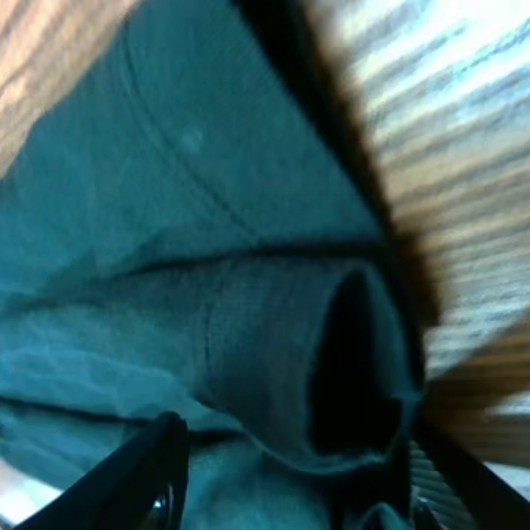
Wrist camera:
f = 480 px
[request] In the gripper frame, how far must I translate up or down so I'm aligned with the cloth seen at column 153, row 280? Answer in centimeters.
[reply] 2.6 up
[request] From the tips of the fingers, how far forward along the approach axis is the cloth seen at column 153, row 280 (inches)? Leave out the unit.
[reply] 0.7
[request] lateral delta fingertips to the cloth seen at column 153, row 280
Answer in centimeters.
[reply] 2.9 to the left
